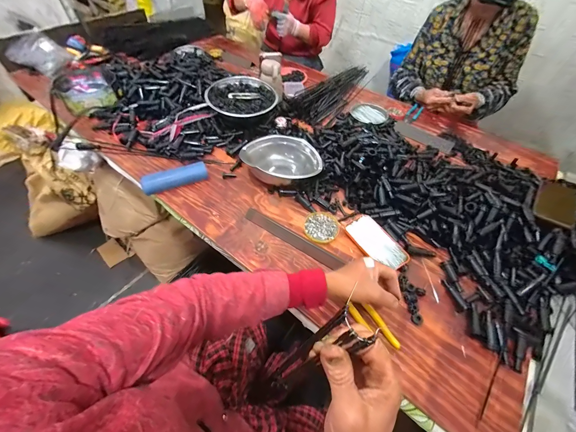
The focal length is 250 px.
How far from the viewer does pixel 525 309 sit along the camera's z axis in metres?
0.49

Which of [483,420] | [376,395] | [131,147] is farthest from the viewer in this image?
[131,147]

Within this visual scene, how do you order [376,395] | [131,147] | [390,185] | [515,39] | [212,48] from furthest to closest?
1. [212,48]
2. [515,39]
3. [131,147]
4. [390,185]
5. [376,395]

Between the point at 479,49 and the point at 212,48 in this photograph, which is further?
the point at 212,48

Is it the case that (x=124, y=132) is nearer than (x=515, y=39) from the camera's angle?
Yes

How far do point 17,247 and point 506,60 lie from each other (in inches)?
93.83

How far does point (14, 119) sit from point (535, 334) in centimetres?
282.2

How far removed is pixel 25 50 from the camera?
3.335 feet

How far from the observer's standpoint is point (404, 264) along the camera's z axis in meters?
0.53

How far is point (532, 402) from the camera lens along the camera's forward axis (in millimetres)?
414

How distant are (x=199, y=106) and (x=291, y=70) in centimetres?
51.9

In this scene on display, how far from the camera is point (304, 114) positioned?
2.910 ft

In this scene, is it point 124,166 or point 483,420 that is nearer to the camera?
point 483,420

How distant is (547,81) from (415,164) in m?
1.27

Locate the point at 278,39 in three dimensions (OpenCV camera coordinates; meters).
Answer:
(-0.049, -0.891, 1.250)

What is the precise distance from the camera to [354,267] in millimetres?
404

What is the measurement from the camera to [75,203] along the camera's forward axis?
107.8 cm

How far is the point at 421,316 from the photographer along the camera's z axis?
0.48 m

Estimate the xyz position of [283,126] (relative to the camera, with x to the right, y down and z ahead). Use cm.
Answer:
(-1.6, -29.7, 82.2)

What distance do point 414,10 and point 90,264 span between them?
2.35m

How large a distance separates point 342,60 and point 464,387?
205.6 cm

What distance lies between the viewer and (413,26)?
1.51 m

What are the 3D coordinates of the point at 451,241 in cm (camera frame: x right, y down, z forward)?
(36.8, 5.7, 55.8)
